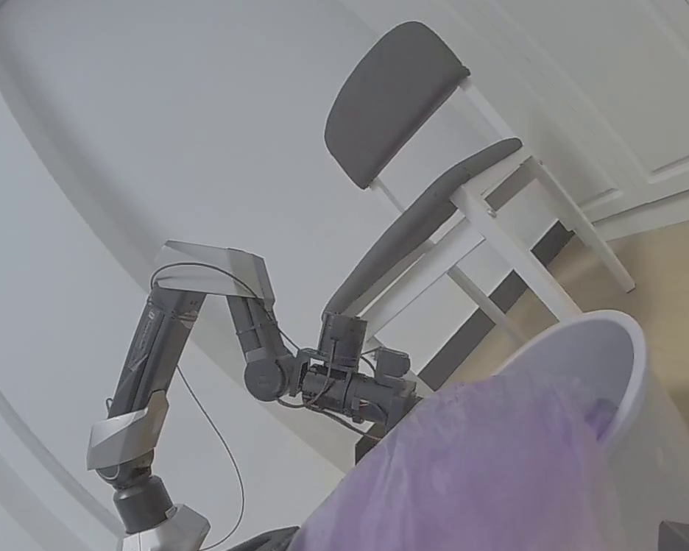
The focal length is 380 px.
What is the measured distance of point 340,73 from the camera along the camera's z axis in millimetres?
1295

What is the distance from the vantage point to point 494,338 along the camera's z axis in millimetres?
1224

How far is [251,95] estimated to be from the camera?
1.300 metres

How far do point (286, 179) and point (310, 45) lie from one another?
0.484 meters

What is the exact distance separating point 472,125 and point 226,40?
2.986ft

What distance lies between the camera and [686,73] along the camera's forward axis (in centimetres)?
47.0

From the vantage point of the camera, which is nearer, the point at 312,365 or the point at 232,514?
the point at 312,365

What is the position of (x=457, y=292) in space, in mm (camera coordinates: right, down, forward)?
(405, 56, 1353)

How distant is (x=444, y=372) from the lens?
4.302 feet

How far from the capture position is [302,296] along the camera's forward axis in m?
1.276

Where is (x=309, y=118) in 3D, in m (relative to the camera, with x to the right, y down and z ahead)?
(-0.134, -0.520, 1.300)

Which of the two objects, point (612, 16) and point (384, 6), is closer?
point (612, 16)

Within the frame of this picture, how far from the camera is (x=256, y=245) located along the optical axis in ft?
4.218

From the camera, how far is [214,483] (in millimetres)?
1013

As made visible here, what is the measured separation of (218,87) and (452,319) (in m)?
1.150

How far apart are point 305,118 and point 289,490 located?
1.150 m

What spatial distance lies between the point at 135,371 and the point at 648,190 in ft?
3.557

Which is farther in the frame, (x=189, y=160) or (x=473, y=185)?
(x=189, y=160)

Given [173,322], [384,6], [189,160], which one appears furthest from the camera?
[189,160]

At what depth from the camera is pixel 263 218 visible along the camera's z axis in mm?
1291

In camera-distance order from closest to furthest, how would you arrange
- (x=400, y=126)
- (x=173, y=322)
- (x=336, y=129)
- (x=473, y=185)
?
(x=473, y=185) → (x=173, y=322) → (x=400, y=126) → (x=336, y=129)

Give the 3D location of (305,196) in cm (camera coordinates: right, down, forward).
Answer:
(-13.3, -25.8, 129.7)

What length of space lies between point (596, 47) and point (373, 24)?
79.9cm
